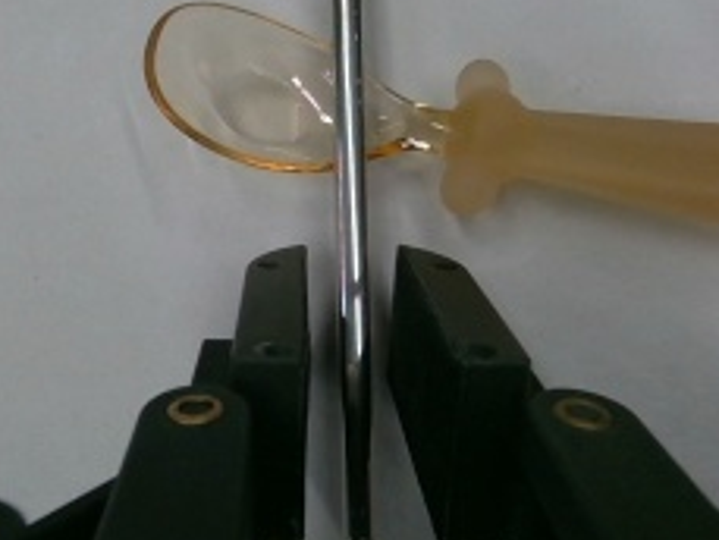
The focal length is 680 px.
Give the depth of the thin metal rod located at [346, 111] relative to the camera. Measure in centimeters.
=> 11.5 centimeters.
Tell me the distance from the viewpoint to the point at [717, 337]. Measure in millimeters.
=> 112 millimeters.
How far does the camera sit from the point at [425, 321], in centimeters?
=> 8.1 centimeters.
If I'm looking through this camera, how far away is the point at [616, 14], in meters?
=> 0.125 meters.
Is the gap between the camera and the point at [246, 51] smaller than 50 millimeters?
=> No.
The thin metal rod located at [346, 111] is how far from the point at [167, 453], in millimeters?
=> 72 millimeters.
